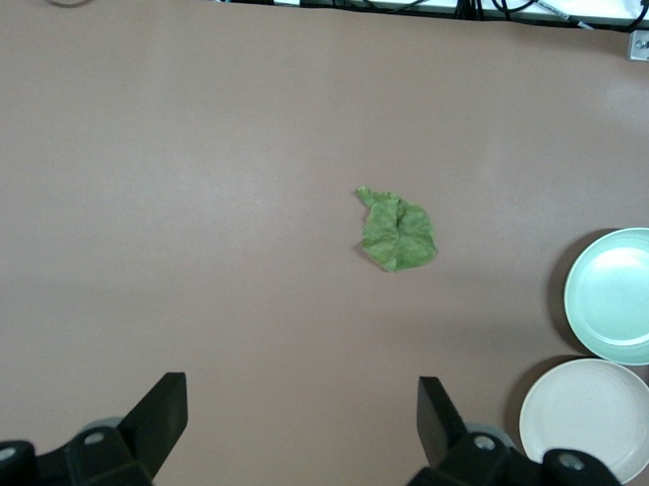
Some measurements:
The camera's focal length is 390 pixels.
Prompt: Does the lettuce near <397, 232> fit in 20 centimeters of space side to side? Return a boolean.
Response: true

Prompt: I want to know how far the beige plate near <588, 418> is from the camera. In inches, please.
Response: 22.8 inches

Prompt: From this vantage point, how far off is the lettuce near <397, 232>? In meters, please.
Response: 0.580 meters

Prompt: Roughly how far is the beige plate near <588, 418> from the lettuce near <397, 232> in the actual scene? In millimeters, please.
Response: 399 millimeters

